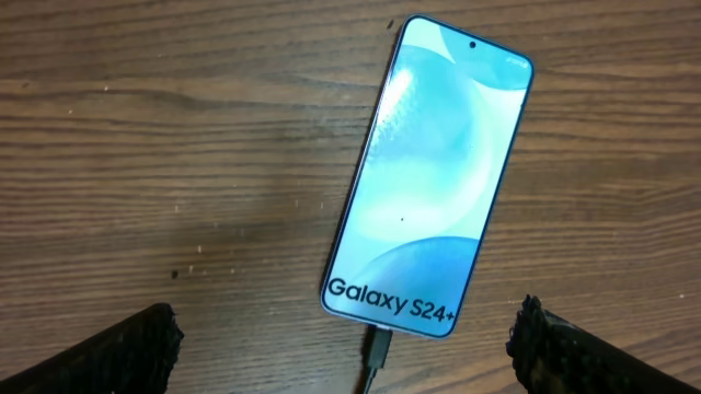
[INFO] the charger located at 375,352 distance from the phone located at 433,181: 9.5 centimeters
[INFO] distance camera to the phone located at 433,181: 18.2 centimeters
[INFO] the phone located at 433,181 grasp width: 7.4 centimeters
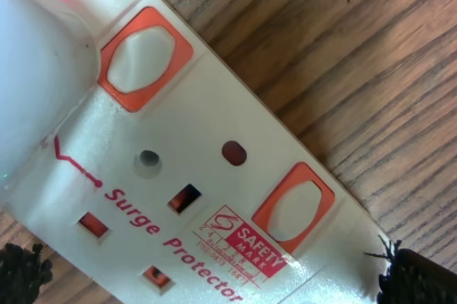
[INFO] the orange switch located at 145,58 distance from the socket located at 197,197: 3.6 centimeters
[INFO] distance camera to the orange switch located at 145,58: 8.2 centimeters
[INFO] the orange switch located at 145,58 grasp width: 2.1 centimeters
